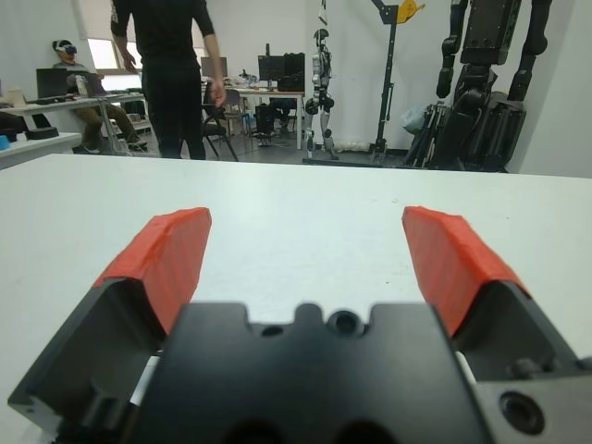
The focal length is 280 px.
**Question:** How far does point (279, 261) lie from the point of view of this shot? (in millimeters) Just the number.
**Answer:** 320

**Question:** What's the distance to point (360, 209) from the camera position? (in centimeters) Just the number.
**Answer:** 45.5

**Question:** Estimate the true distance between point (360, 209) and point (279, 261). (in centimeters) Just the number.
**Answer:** 19.6

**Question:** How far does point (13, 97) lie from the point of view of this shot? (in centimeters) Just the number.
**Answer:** 198.3

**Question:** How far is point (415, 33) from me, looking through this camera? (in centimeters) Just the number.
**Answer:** 253.3

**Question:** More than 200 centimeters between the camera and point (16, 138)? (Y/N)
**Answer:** N.

